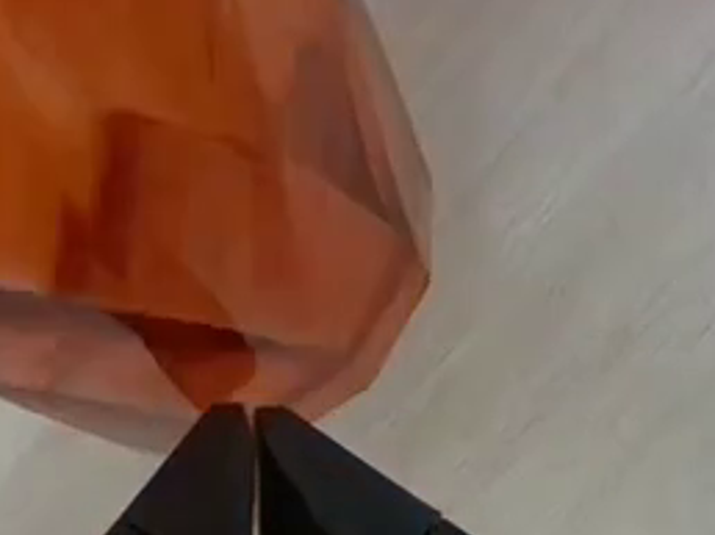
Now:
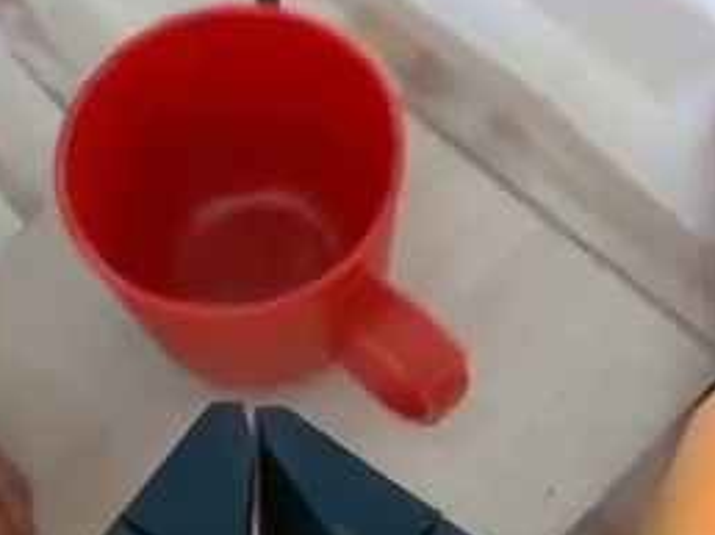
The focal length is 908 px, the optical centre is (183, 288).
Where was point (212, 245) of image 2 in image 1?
out of view
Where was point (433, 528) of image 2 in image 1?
on the gripper
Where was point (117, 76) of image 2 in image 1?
out of view
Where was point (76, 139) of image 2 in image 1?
out of view
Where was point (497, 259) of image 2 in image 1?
out of view
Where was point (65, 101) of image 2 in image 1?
out of view
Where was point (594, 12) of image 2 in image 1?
out of view
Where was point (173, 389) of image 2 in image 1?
out of view
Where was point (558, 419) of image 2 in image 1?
out of view
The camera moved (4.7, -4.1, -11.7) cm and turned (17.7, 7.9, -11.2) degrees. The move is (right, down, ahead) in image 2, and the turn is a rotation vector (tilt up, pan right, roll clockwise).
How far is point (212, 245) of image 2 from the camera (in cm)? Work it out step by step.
Match in image 1: out of view, so can't triangulate
Estimated depth ≈ 30.7 cm
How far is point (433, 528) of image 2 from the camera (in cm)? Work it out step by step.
Match in image 1: it moves with the camera, so can't triangulate
Estimated depth ≈ 7.5 cm
